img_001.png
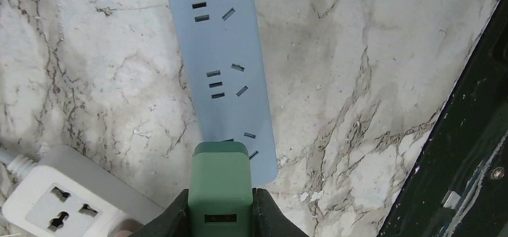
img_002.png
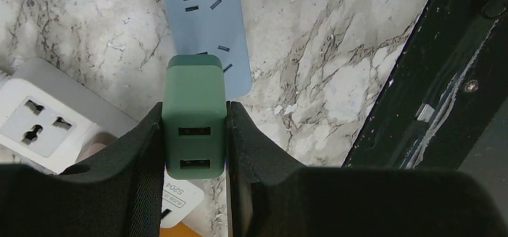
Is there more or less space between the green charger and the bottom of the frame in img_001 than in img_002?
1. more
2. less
2. less
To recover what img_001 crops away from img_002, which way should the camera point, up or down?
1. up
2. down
2. down
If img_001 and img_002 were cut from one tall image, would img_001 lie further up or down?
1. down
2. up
2. up
